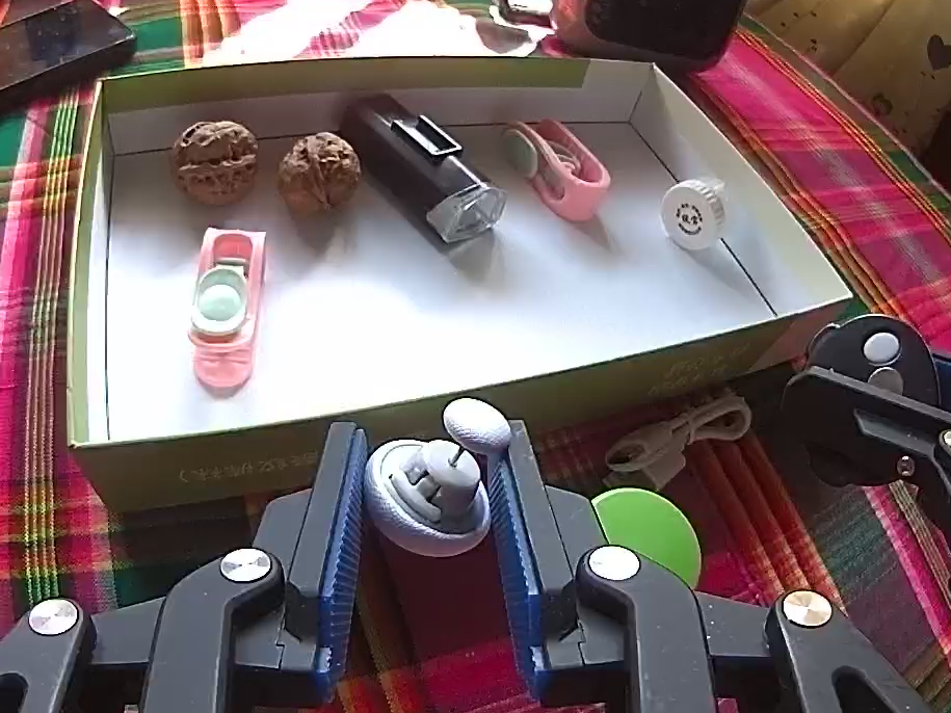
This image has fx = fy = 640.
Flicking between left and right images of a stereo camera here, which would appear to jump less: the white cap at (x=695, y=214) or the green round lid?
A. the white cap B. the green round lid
A. the white cap
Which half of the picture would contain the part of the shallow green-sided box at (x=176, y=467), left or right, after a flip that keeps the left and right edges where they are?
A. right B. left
B. left
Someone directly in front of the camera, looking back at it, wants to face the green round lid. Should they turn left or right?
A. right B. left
B. left
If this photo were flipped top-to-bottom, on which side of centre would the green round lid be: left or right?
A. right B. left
A. right
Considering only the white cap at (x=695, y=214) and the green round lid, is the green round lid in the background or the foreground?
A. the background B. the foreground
B. the foreground
